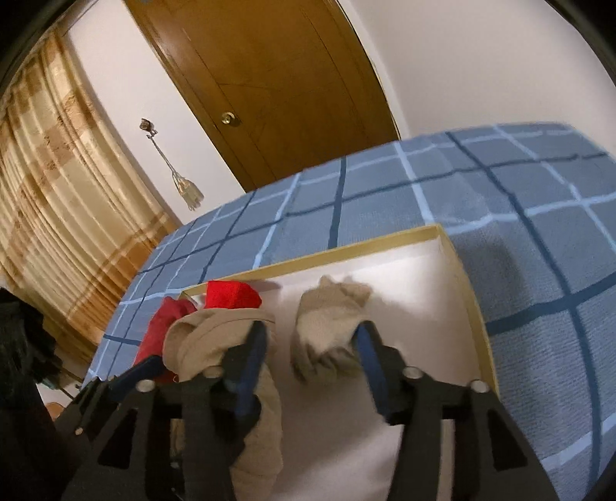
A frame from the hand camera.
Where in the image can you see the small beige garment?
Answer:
column 327, row 328
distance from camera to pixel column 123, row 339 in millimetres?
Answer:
around 340 millimeters
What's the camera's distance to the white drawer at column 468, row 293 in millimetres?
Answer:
around 121 millimeters
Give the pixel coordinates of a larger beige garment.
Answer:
column 216, row 339
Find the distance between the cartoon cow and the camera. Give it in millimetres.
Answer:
not in this picture
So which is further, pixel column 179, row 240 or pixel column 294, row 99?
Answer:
pixel column 294, row 99
